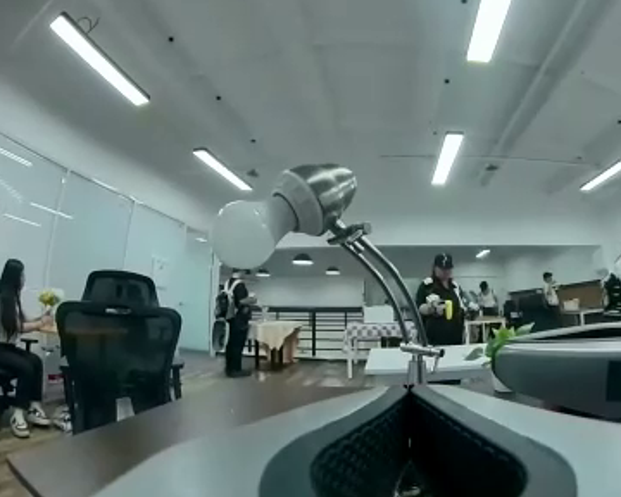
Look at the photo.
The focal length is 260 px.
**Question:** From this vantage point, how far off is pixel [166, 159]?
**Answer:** Roughly 155.1 in

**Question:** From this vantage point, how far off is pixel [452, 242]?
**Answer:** Roughly 164.9 in

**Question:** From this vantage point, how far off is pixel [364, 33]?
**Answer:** Roughly 85.2 in

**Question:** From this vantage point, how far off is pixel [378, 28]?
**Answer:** Roughly 81.4 in

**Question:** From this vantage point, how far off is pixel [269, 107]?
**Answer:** Roughly 137.4 in

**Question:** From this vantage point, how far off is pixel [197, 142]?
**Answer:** Roughly 173.3 in

